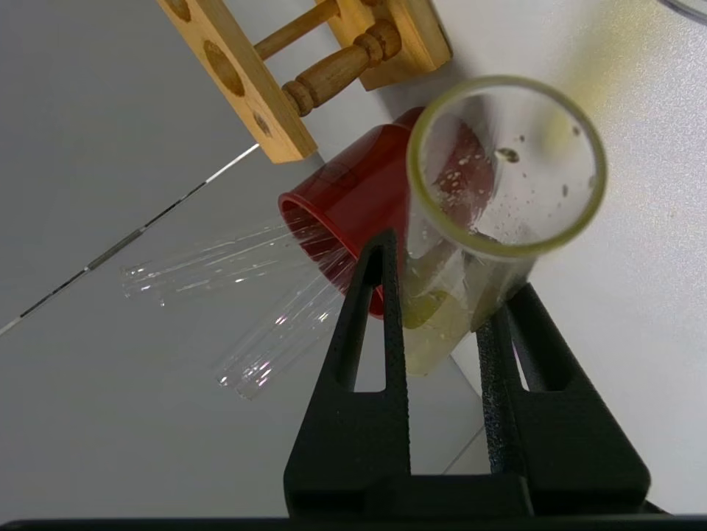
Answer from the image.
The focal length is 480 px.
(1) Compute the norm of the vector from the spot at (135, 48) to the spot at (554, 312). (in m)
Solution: ~0.344 m
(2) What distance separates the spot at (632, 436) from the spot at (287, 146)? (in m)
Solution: I get 0.312 m.
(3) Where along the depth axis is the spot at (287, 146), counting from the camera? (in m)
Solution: It's roughly 0.186 m from the lens.
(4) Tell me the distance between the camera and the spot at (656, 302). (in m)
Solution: Depth: 0.213 m.
